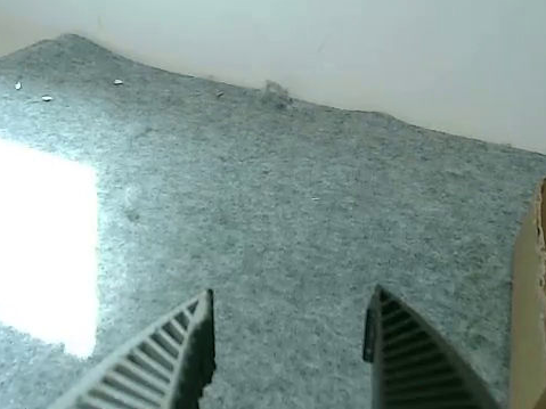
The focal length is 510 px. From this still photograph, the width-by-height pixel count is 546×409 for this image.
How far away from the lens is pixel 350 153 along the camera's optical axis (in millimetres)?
430

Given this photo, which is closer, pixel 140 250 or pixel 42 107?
pixel 140 250

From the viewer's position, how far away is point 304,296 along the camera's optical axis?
0.976 feet

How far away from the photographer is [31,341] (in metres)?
0.263

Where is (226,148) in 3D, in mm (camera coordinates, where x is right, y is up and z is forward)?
(-39, 47, 430)

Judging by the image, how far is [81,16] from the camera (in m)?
0.565

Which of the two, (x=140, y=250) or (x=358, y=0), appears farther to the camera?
(x=358, y=0)

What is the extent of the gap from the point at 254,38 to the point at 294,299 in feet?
0.974

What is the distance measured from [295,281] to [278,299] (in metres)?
0.018

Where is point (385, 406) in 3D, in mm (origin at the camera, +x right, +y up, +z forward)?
(20, -35, 89)

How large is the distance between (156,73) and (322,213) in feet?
0.916

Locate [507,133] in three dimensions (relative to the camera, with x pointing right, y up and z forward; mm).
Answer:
(207, 62, 458)

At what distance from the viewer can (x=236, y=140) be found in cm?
44.1

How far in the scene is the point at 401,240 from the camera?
0.343m

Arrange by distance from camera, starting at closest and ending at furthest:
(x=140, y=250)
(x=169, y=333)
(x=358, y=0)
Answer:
(x=169, y=333) < (x=140, y=250) < (x=358, y=0)

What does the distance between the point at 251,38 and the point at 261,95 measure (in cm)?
5.4

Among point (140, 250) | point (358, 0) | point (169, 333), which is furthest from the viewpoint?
point (358, 0)

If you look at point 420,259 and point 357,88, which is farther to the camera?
point 357,88

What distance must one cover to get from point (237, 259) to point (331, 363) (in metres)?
0.092

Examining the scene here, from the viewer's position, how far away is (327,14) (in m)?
0.460

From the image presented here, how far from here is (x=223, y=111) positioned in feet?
1.589

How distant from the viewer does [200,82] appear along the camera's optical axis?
0.530 meters

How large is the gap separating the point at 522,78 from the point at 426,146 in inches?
3.61
